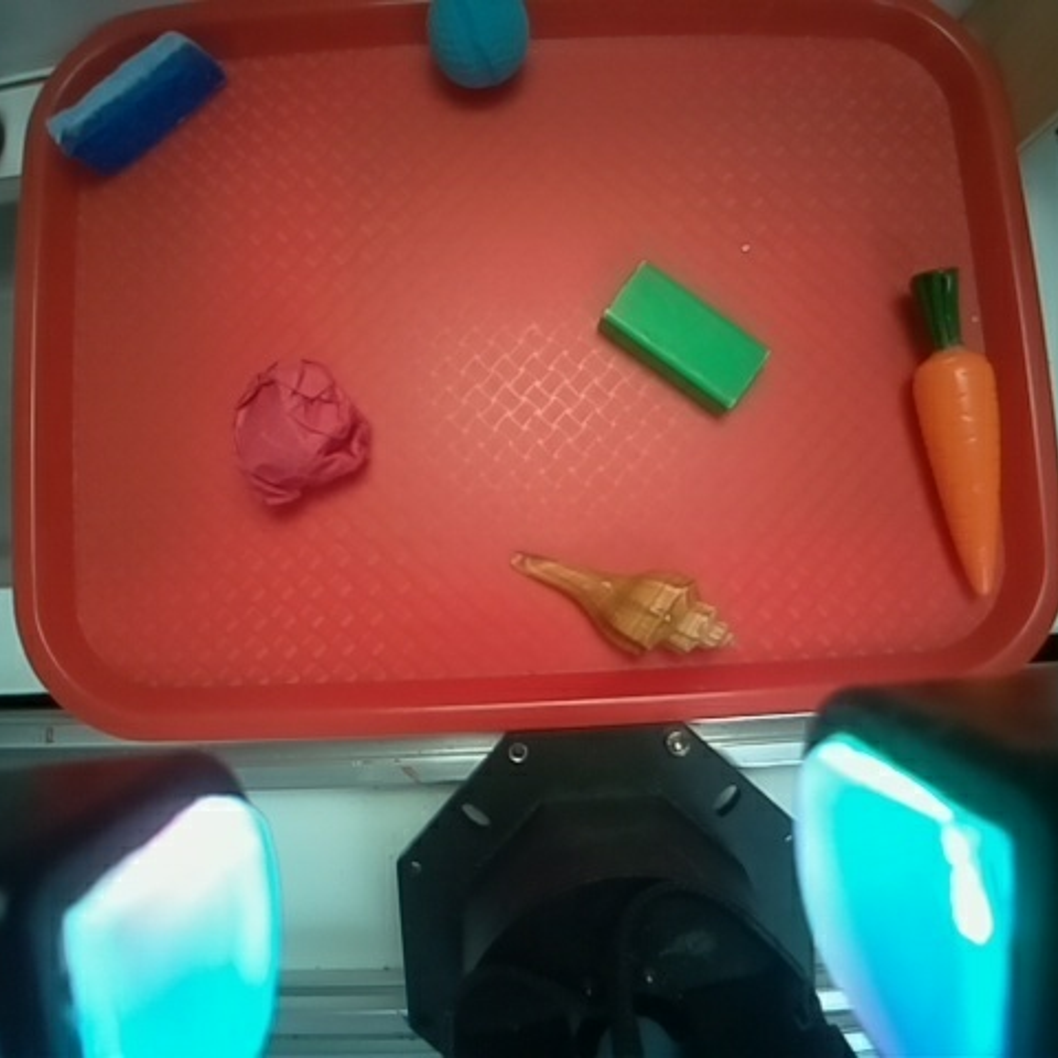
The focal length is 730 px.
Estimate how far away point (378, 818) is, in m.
0.28
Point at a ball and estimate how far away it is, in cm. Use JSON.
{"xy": [474, 40], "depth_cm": 26.9}
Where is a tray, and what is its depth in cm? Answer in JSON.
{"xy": [538, 702], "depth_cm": 27.2}
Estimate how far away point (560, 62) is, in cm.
29.9
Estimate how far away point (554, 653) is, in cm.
28.5
